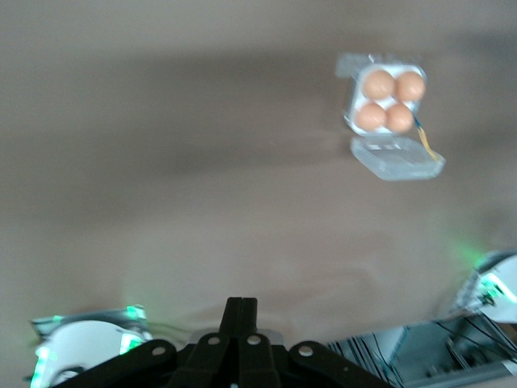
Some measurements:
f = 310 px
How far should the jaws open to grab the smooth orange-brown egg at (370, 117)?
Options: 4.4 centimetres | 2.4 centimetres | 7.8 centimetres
4.4 centimetres
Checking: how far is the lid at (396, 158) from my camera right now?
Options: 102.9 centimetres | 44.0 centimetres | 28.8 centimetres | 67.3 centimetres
44.0 centimetres
